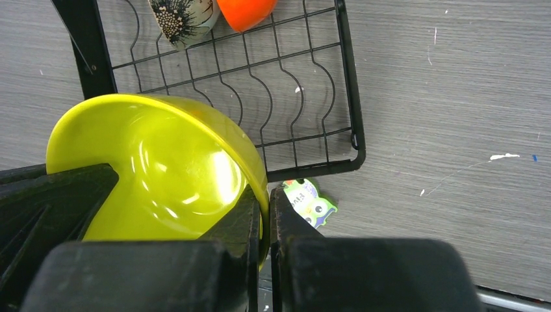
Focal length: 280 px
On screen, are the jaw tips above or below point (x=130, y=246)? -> above
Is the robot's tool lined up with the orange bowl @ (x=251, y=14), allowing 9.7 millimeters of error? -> no
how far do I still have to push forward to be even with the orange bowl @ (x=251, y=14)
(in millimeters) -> 185 millimeters
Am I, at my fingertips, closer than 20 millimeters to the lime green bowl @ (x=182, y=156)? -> no
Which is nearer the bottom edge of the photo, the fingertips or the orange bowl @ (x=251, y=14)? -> the fingertips
